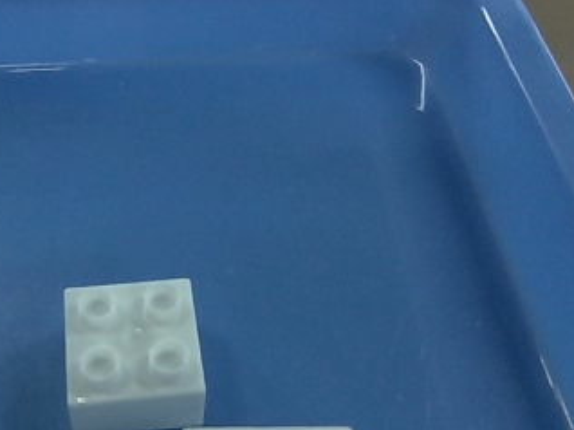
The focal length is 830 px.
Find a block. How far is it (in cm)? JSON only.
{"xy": [134, 364], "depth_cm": 19.5}
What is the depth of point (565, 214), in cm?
22.3
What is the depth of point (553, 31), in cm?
31.0
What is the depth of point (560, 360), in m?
0.219
